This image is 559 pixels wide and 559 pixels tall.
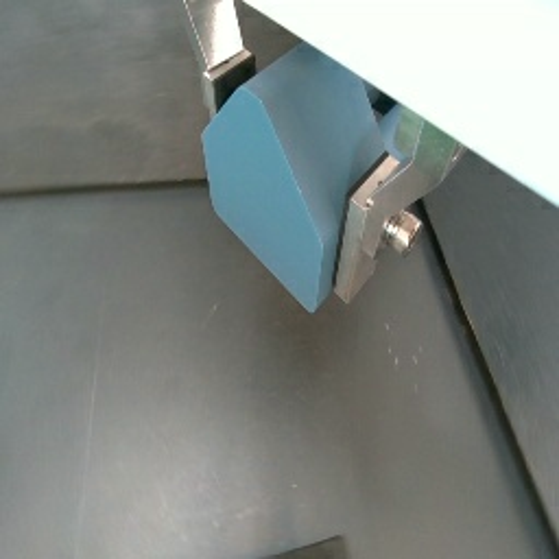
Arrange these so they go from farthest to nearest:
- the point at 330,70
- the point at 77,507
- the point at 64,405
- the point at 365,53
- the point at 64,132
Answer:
the point at 64,132
the point at 64,405
the point at 77,507
the point at 330,70
the point at 365,53

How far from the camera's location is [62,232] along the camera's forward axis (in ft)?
0.848

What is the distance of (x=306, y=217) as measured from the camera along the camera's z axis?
0.112 m

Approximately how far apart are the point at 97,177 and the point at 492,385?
31.1cm

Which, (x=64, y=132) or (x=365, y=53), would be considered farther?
(x=64, y=132)

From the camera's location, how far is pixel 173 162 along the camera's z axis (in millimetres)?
274

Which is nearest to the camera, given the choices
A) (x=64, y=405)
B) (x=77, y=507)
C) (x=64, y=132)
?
(x=77, y=507)

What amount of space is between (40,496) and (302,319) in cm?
17.0

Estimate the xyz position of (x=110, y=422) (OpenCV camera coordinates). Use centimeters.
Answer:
(-9.7, 6.4, 20.1)

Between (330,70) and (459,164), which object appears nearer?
(330,70)

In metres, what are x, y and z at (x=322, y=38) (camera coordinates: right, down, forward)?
(0.011, -0.041, 0.076)

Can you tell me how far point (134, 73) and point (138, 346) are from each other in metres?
0.156

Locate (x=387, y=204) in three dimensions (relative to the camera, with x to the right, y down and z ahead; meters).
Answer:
(0.034, -0.017, 0.101)

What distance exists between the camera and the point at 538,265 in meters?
0.214

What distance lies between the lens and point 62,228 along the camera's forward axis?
0.853 ft

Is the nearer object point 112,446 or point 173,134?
point 112,446

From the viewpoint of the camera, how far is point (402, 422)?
0.211 meters

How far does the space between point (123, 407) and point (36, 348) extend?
68mm

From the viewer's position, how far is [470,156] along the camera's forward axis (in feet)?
0.864

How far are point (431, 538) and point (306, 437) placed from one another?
0.254 ft

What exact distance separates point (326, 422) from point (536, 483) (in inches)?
4.62

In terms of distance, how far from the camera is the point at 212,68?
0.432 feet

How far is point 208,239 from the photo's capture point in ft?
0.866
